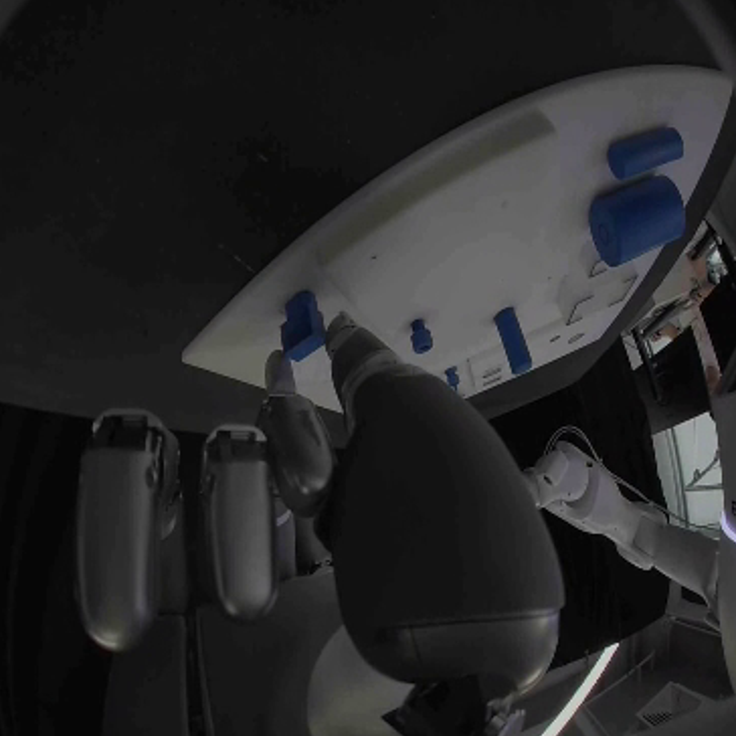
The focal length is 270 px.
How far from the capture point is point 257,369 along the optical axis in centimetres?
19.1

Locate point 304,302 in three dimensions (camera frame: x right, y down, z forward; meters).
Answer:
(-0.032, -0.027, 0.136)

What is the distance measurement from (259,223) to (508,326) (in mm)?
163

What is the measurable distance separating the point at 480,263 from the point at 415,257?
0.040m

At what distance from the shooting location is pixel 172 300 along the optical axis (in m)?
0.119

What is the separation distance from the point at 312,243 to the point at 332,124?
0.144 feet

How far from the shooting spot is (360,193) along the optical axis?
0.107 metres

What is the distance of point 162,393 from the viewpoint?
0.601 ft

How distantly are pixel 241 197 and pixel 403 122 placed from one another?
0.066 m

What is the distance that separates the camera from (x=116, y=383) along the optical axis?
0.148m

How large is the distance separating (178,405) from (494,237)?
0.258 metres

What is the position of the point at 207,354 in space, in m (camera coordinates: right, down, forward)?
(-0.104, -0.009, 0.158)

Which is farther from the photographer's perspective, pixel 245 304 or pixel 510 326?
pixel 510 326

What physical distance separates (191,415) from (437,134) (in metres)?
0.268

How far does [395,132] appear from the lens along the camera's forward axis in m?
0.092

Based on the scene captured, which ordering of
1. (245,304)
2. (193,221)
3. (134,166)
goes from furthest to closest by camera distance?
(245,304), (193,221), (134,166)

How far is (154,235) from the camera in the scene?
8.8cm

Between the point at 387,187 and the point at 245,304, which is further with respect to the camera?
the point at 245,304

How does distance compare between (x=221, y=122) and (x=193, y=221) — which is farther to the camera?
(x=193, y=221)

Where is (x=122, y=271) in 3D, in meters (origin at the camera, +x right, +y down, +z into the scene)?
(-0.113, -0.041, 0.092)

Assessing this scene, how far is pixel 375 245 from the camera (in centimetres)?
10.9

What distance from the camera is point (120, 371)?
141 millimetres

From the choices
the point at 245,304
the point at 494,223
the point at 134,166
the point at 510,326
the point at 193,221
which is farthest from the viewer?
the point at 510,326
